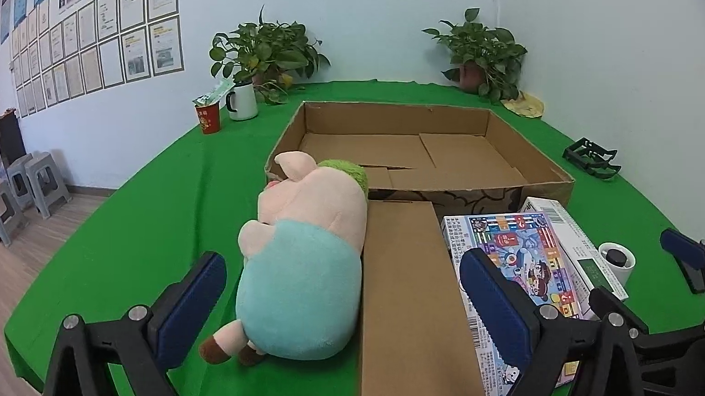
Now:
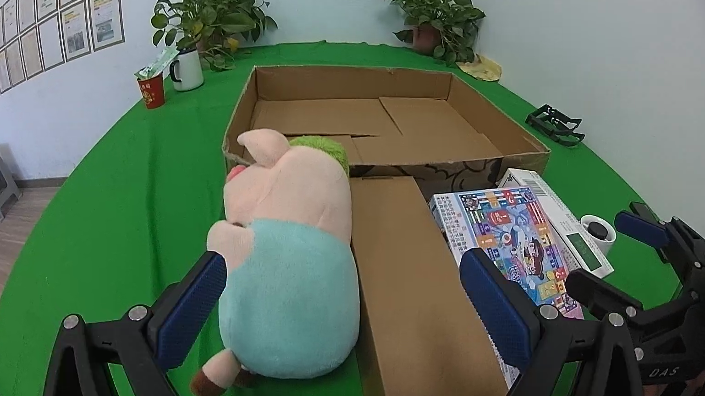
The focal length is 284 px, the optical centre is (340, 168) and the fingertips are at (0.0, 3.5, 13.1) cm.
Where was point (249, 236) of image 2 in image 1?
[271, 230]
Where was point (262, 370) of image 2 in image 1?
[266, 346]
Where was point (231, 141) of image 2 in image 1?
[272, 162]
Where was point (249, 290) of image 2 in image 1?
[264, 269]
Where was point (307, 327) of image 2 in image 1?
[310, 310]
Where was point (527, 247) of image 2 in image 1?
[533, 269]
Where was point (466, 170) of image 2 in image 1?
[485, 198]
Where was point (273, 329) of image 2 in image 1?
[280, 307]
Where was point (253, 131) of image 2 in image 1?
[288, 153]
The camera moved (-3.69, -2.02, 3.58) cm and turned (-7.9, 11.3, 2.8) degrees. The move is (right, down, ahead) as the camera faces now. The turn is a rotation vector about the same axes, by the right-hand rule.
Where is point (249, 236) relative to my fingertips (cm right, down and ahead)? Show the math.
Match in image 1: (271, 230)
Lens distortion: small
Corrected for the turn = (271, 230) rotated by (7.9, -11.3, -2.8) degrees = (212, 198)
Parallax in y = 198 - 236 = -38 px
Pixels from centre = 198 - 168 = 30 px
Depth = (focal length · move down - pixels from centre · move ahead) / parallax = (284 · (-2.02) - 30 · 3.58) / (-38) = (-573.68 - 107.4) / (-38) = -681.08 / (-38) = 17.9 cm
Right of the camera ≈ -6.1 cm
Down from the camera ≈ 4.6 cm
Offset = (right, down, depth) - fingertips = (-6.1, 4.6, 17.9) - (0.0, 3.5, 13.1) = (-6.1, 1.1, 4.8) cm
Between the fingers? no
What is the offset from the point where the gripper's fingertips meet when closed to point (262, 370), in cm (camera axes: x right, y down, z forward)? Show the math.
Match in image 1: (266, 346)
Lens distortion: too large to triangulate
Depth by eye ≈ 13.8 cm
Right of the camera ≈ -4.8 cm
Down from the camera ≈ 12.5 cm
Offset = (right, down, depth) - fingertips = (-4.8, 12.5, 13.8) - (0.0, 3.5, 13.1) = (-4.8, 9.0, 0.7) cm
Between the fingers? no
